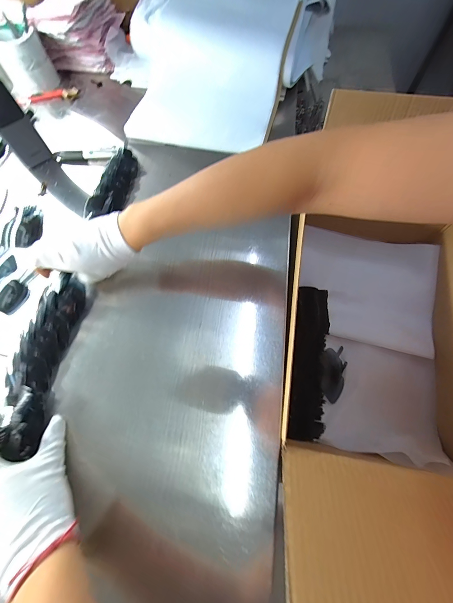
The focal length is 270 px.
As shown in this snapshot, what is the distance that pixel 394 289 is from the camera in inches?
19.73

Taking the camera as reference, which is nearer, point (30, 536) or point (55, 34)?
point (30, 536)

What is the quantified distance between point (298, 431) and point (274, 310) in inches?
7.51

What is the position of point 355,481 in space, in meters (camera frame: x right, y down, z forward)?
(0.128, 0.175, 0.283)

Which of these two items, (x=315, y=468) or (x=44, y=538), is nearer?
(x=44, y=538)

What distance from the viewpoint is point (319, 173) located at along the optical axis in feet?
0.732

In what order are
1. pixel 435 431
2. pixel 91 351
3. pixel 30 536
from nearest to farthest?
pixel 30 536, pixel 91 351, pixel 435 431

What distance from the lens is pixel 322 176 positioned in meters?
0.224

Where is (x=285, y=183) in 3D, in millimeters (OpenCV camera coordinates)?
(54, -108, 237)

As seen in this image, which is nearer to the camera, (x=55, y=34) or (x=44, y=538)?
(x=44, y=538)

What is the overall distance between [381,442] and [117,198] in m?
0.541

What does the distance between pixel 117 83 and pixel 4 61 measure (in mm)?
208

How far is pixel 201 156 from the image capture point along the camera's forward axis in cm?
45.2

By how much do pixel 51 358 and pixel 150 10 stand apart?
2.201 feet

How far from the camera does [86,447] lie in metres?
0.339

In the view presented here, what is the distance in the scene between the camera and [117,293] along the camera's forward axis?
0.400m

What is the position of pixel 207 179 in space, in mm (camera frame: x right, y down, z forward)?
(-18, -123, 259)

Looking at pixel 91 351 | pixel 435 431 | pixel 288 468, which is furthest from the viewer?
pixel 435 431

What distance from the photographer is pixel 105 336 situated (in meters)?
0.346

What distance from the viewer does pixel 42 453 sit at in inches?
11.16

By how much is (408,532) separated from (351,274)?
1.219ft

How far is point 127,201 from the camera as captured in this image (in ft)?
1.446

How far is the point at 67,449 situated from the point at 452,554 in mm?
368
